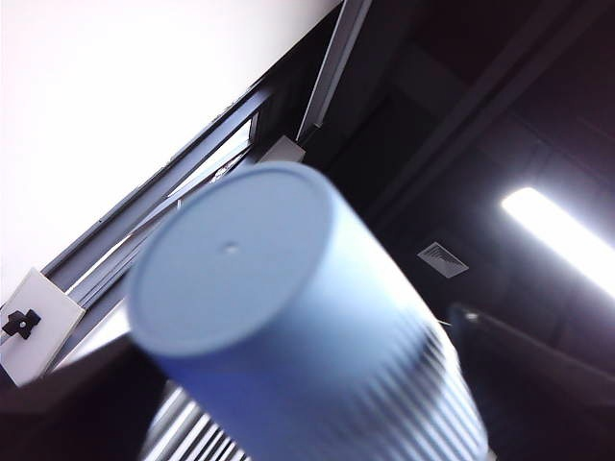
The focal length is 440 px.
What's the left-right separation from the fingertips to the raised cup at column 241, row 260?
Something like 0.015 m to the left.

